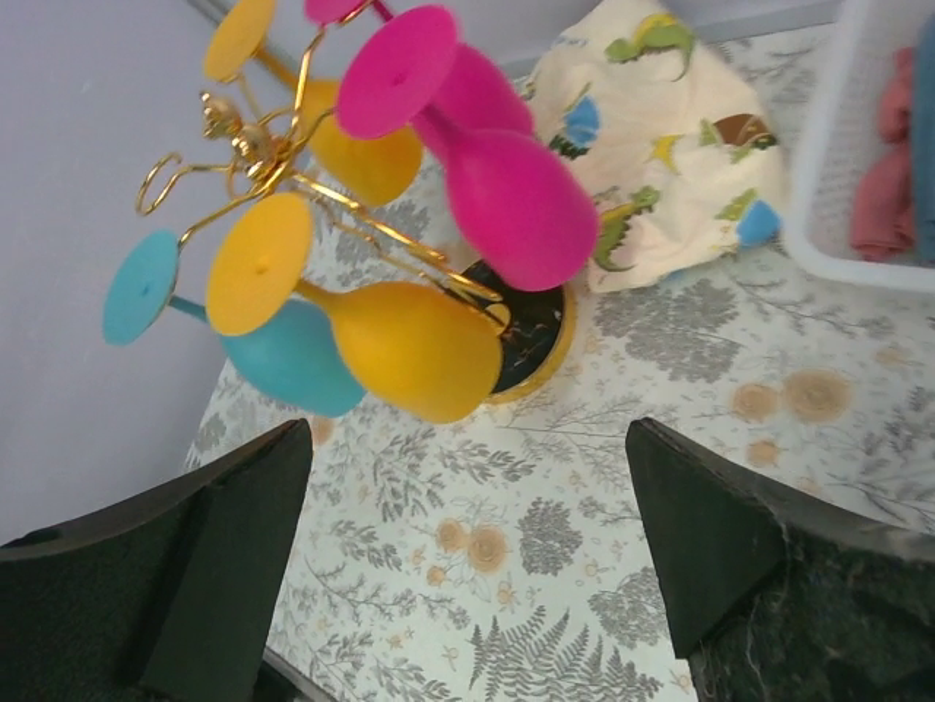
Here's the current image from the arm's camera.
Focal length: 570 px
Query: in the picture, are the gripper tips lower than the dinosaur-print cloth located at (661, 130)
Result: Yes.
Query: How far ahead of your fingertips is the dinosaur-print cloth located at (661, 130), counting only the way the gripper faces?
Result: Around 39.5 centimeters to go.
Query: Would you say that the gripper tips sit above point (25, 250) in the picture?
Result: No.
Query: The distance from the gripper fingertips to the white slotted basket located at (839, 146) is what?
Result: I'd put it at 35.6 centimeters.
